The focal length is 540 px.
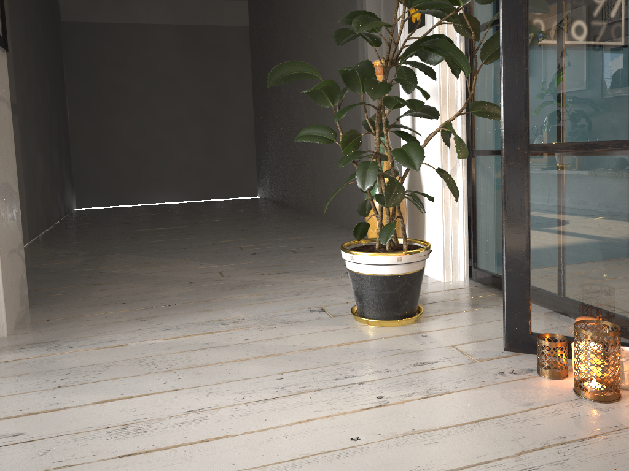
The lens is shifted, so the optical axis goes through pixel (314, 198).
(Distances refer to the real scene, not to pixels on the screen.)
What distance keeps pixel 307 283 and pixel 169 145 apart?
229 inches

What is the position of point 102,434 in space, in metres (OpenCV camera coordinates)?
(-0.53, 0.59, 1.35)

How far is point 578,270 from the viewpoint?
1637 millimetres

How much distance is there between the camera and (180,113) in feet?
26.6

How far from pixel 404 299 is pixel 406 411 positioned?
695 mm

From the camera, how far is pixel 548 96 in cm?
163

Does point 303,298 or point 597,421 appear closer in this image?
point 597,421

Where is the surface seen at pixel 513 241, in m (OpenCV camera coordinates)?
(0.62, 0.14, 1.71)

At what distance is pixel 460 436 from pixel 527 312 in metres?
0.58

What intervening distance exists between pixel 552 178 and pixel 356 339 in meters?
0.86

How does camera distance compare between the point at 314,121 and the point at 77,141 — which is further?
the point at 77,141

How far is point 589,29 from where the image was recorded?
61.5 inches

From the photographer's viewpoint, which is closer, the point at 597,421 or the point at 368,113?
the point at 597,421

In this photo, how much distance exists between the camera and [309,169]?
5.68 meters

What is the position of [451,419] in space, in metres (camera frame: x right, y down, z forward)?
(0.34, 0.55, 1.36)

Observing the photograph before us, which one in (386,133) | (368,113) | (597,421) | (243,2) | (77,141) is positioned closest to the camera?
(597,421)

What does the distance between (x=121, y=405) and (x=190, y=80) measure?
7.13m

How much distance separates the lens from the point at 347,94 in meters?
4.48

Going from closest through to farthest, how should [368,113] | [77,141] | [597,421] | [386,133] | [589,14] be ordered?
[597,421] → [589,14] → [386,133] → [368,113] → [77,141]

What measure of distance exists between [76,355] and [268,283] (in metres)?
1.10

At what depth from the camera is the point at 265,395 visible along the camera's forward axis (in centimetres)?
154

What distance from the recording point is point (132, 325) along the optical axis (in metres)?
2.23

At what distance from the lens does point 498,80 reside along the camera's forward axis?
7.96ft
